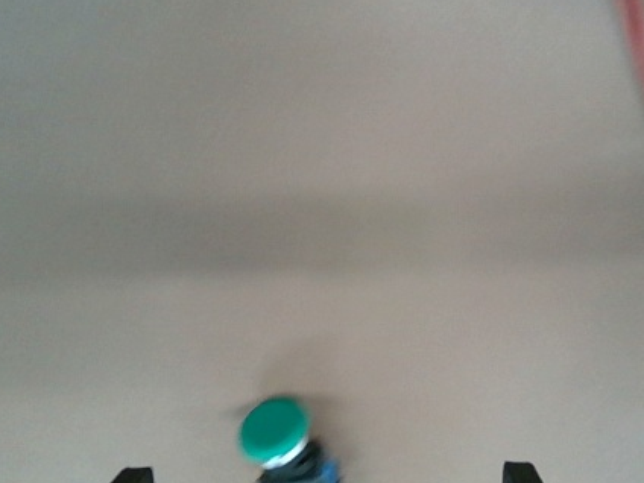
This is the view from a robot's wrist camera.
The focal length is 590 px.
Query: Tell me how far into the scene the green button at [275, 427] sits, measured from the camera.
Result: roughly 31.3 cm
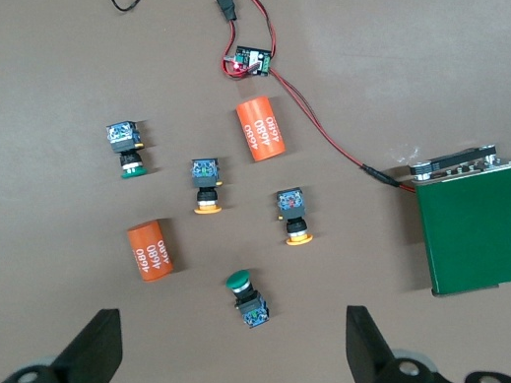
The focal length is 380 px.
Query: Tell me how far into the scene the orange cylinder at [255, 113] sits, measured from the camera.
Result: roughly 50.9 cm
